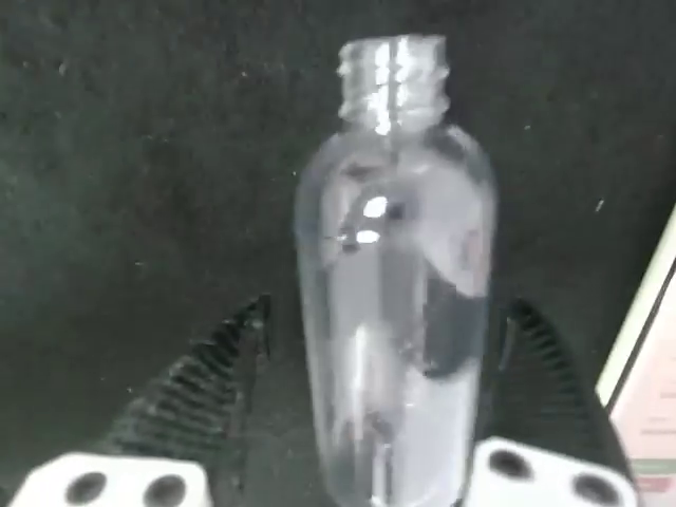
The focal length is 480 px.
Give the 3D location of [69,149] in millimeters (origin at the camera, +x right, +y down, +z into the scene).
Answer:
(-63, -24, 115)

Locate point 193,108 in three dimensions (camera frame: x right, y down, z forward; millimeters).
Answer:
(-32, -33, 112)

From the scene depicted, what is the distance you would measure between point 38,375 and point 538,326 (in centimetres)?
14.3

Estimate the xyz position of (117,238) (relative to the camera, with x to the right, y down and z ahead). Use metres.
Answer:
(-0.056, -0.003, 0.126)

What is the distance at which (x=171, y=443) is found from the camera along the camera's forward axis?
8.5 centimetres

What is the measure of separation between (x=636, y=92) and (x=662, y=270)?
0.169 feet

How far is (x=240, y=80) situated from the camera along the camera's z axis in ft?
0.36

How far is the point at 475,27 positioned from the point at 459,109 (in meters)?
0.02

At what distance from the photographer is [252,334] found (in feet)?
0.37

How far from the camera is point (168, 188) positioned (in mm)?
121

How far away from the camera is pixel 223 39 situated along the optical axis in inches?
4.19

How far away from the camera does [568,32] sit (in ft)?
0.36

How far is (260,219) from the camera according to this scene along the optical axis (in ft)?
0.41

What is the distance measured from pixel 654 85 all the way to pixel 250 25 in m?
0.10

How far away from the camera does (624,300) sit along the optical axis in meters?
0.14

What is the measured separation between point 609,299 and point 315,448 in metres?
0.10

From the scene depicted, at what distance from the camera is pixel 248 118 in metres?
0.11

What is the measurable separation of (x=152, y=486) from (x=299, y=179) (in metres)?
0.07
